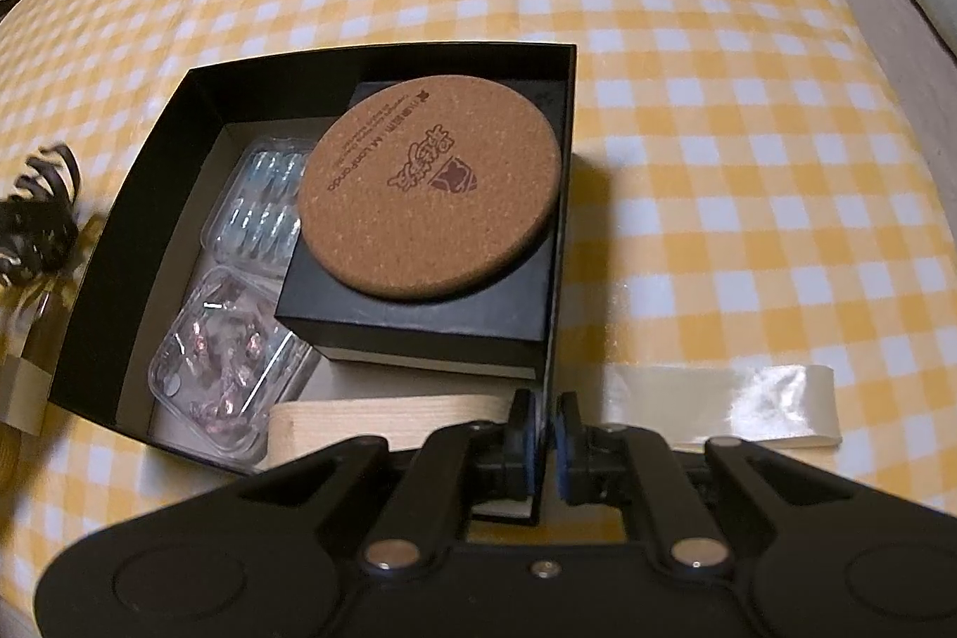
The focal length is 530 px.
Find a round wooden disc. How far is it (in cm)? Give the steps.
Pixel: (431, 183)
Edges: (308, 246), (549, 125)
Size in the image = sqrt((549 - 308)^2 + (246 - 125)^2) = 270 px
Actual size: about 9.5 cm
Depth = focal length * actual size / size in the image = 530 * 9.5 / 270 = 18.6 cm
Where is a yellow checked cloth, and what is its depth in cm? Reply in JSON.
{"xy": [756, 212], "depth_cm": 23.5}
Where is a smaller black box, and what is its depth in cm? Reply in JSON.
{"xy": [497, 326], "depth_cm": 16.0}
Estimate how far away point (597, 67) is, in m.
0.27
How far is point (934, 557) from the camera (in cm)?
4.5
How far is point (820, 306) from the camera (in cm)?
21.5
